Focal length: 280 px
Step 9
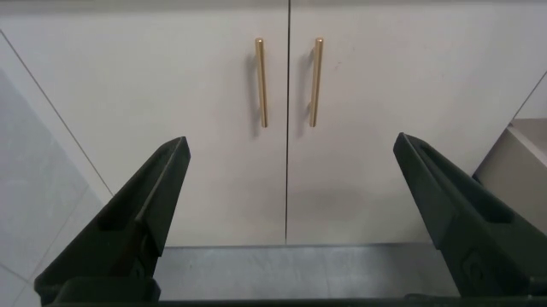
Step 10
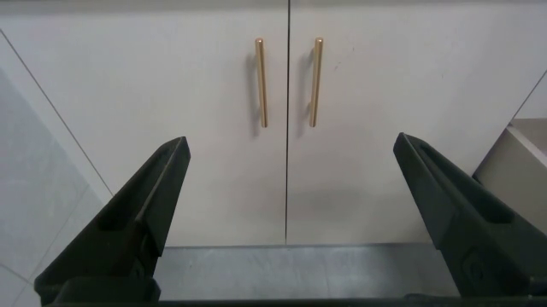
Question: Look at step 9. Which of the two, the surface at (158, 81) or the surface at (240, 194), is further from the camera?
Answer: The surface at (240, 194)

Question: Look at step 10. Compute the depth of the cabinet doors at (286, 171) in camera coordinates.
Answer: 55.4 centimetres

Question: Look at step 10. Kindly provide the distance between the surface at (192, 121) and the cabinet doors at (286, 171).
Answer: 20.3 centimetres

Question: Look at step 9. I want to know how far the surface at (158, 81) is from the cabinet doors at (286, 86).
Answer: 19.2 centimetres

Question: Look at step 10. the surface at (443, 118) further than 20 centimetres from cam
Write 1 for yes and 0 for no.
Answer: 1

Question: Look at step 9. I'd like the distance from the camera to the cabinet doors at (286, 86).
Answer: 41.8 centimetres

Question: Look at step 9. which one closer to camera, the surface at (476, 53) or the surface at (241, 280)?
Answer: The surface at (476, 53)

